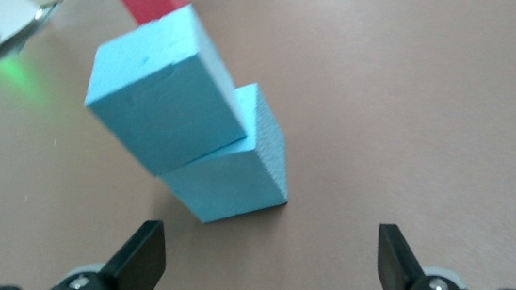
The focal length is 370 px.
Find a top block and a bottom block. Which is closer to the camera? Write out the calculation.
Top block: pixel (164, 89), depth: about 17.7 cm
Bottom block: pixel (237, 170), depth: about 22.2 cm
Comparison: 17.7 < 22.2
Closer to the camera: top block
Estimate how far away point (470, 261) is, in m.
0.19
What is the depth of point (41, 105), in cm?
44.1
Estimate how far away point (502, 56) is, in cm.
27.8
